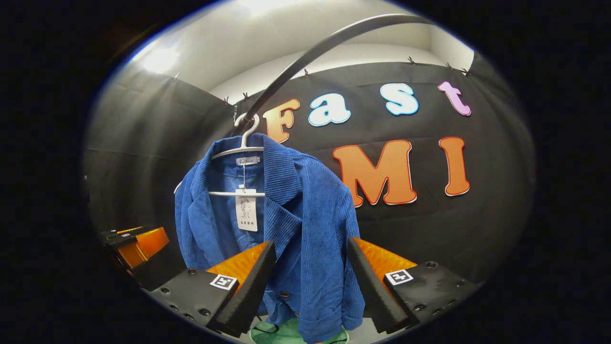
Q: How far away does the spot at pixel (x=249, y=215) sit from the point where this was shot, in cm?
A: 28.2 centimetres
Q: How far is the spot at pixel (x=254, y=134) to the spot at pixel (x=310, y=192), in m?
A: 0.180 metres
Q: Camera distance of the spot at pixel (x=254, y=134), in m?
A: 0.296 metres
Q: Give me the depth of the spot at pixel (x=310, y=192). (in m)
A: 0.242 metres
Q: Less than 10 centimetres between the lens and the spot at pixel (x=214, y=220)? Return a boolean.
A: False
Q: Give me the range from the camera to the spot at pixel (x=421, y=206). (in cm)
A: 49.2 centimetres
